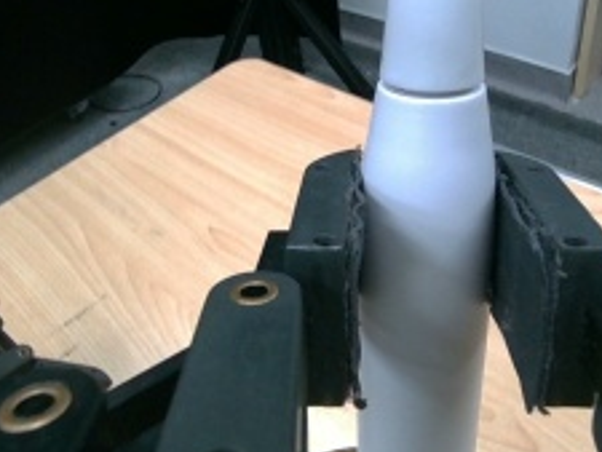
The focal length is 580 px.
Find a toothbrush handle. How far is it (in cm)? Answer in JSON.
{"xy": [424, 244], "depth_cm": 8.9}
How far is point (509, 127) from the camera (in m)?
1.400
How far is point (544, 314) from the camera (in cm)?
7.5
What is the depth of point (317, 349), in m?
0.077
